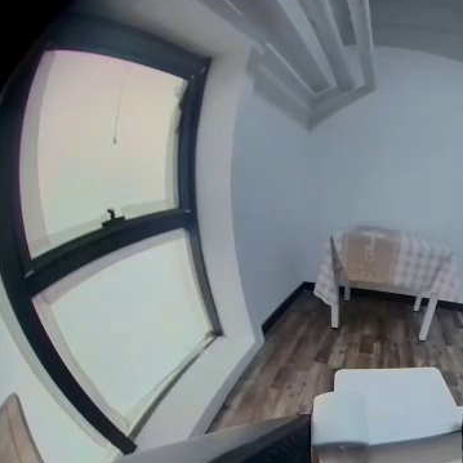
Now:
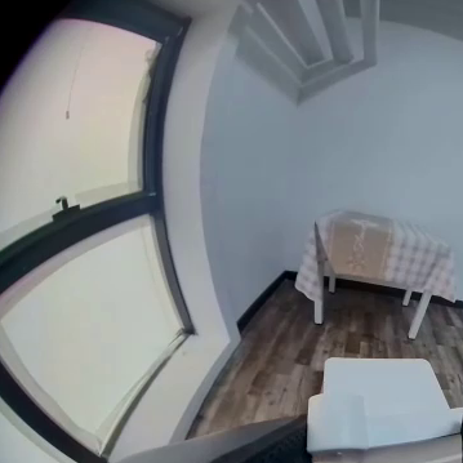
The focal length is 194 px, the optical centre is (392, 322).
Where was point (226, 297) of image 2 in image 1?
[252, 303]
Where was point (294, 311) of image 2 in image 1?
[313, 317]
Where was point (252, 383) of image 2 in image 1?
[274, 378]
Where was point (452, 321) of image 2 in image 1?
[461, 324]
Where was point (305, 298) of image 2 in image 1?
[322, 304]
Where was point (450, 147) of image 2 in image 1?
[449, 161]
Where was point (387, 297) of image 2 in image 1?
[398, 303]
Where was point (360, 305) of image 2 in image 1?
[373, 310]
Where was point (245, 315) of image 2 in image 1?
[269, 320]
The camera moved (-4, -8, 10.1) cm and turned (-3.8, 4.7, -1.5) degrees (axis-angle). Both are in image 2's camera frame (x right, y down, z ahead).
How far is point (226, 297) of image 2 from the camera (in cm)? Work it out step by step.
Match in image 1: (252, 303)
Lens distortion: too large to triangulate
Depth ≈ 86.2 cm
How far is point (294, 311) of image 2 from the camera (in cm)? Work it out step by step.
Match in image 1: (313, 317)
Lens distortion: too large to triangulate
Depth ≈ 143.1 cm
